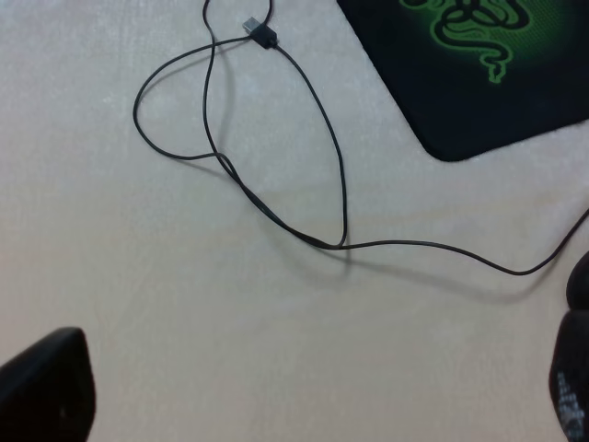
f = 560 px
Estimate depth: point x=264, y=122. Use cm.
42.7 centimetres

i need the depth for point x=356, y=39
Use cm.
47.2 centimetres

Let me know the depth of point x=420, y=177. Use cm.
40.3 centimetres

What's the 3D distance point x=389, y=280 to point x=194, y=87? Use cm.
21.9 centimetres

